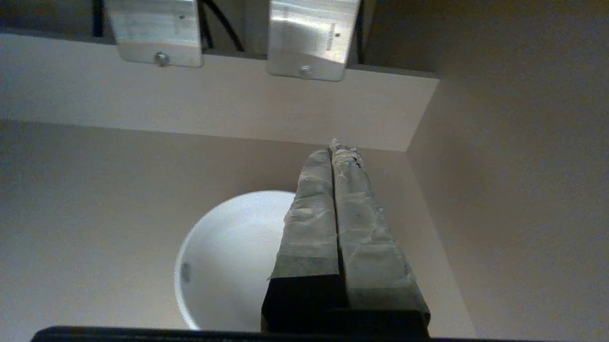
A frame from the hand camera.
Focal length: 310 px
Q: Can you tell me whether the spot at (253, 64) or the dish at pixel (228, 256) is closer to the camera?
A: dish at pixel (228, 256)
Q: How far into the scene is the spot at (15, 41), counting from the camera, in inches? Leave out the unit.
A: 11.7
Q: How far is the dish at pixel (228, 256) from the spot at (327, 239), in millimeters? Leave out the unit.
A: 163
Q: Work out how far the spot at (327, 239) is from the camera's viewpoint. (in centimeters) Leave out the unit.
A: 8.0
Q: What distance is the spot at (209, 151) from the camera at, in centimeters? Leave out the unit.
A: 35.1
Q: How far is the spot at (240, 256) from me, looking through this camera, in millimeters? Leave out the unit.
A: 233
